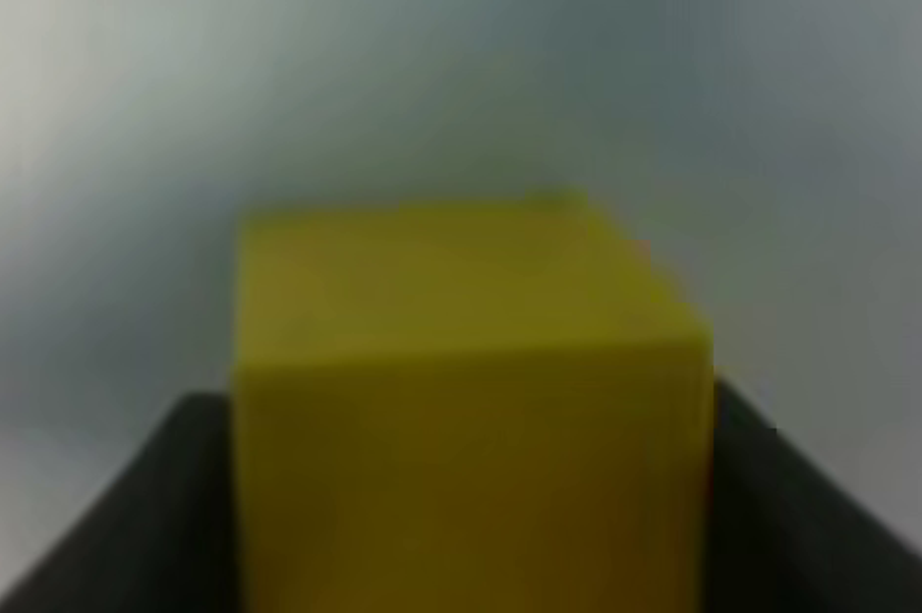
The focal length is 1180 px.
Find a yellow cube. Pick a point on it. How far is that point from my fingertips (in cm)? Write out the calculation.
Where the fingertips would meet: pixel (440, 457), depth ≈ 12.0 cm
Yellow cube: pixel (474, 382), depth ≈ 9.5 cm
Forward = object depth − fingertip depth = 9.5 − 12.0 = -2.5 cm
Right of the fingertips ≈ 0.2 cm
Down from the fingertips ≈ -1.2 cm
Distance = √(forward² + right² + down²) = √((-2.5)² + 0.2² + (-1.2)²) = 2.8 cm
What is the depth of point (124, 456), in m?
0.125
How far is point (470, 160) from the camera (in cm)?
12.4
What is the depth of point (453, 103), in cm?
12.2
